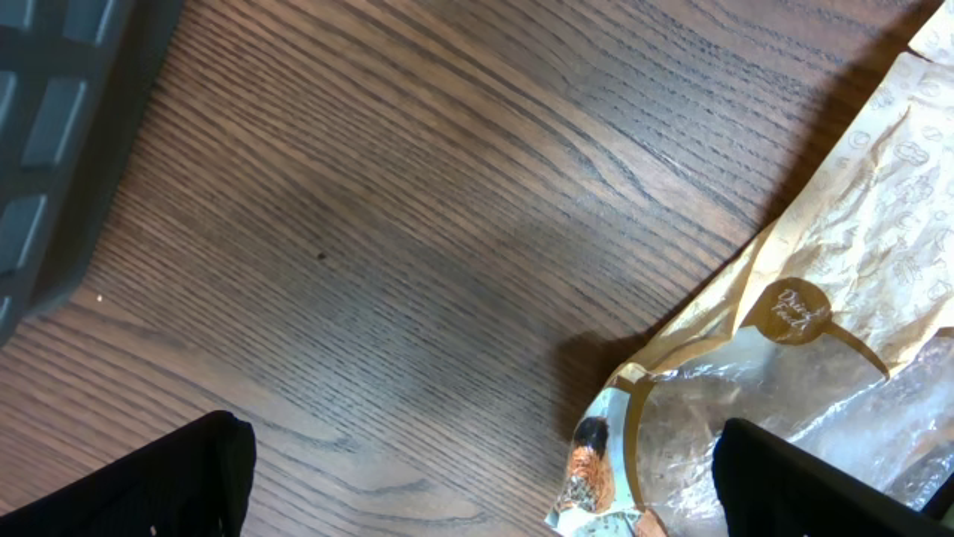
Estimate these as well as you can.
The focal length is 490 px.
**Determine whether the gripper is lined up with the brown snack bag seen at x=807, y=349 to a tolerance of 5 centimeters.
Options: Yes | No**
No

**How far does the hand need to go straight ahead to be even with the brown snack bag?
Options: 6.1 centimeters | 10.2 centimeters**
6.1 centimeters

